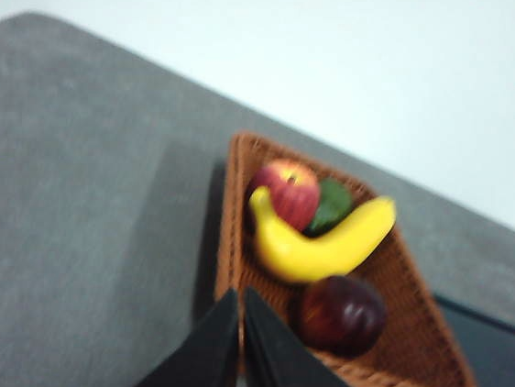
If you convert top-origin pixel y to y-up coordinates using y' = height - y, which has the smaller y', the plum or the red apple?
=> the plum
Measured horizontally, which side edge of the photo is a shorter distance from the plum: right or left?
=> right
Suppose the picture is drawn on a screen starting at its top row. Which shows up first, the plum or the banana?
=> the banana
